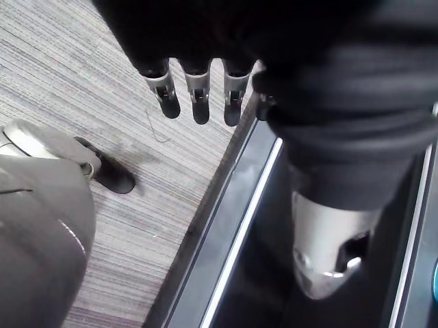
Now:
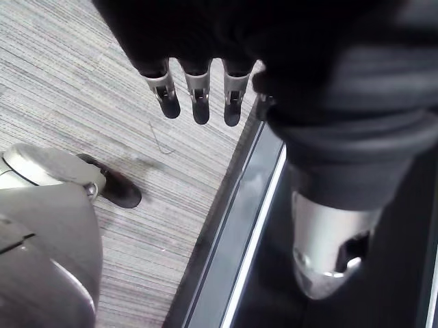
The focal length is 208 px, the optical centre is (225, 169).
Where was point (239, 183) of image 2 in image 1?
[232, 175]
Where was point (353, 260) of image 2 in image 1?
on the gripper
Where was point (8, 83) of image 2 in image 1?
[5, 62]
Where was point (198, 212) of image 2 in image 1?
[190, 201]
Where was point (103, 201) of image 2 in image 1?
[97, 186]
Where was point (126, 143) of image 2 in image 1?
[122, 130]
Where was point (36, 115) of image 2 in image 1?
[32, 96]
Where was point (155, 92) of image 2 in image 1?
on the gripper
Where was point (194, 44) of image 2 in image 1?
on the gripper
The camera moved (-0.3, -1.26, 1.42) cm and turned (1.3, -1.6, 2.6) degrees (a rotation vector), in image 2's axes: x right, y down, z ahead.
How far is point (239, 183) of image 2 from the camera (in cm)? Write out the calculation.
Match in image 1: (232, 175)
Lens distortion: small
With the camera's turn undone = (232, 175) rotated by (-1.3, 1.6, -2.6) degrees = (238, 179)
Shift in y = 179 − 183 = -4 px, too small to triangulate
Estimated depth ≈ 54.5 cm
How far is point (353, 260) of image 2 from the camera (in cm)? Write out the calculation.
Match in image 1: it moves with the camera, so can't triangulate
Estimated depth ≈ 8.5 cm
